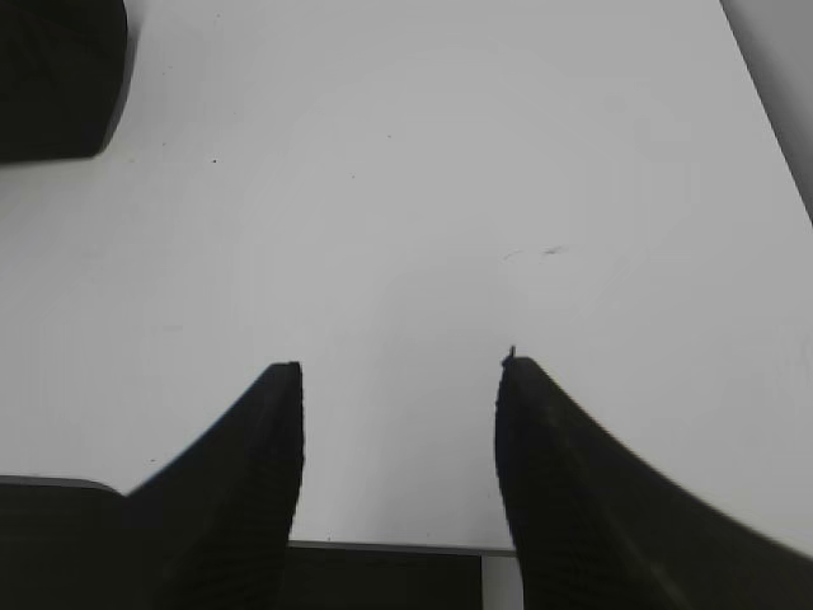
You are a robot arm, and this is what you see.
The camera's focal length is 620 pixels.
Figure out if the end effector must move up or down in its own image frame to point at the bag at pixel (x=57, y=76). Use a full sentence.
In the gripper's camera frame, the direction toward the bag at pixel (x=57, y=76) is up.
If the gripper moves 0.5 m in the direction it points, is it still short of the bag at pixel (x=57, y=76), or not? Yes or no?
no
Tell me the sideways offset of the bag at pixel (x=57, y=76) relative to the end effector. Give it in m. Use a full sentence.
The lateral shift required before the jaws line up with the bag at pixel (x=57, y=76) is 0.222 m to the left.
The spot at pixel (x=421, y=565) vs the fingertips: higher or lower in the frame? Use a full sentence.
In the frame, the spot at pixel (x=421, y=565) appears lower than the fingertips.
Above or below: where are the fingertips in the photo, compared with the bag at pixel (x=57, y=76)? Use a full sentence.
In the photo, the fingertips are below the bag at pixel (x=57, y=76).
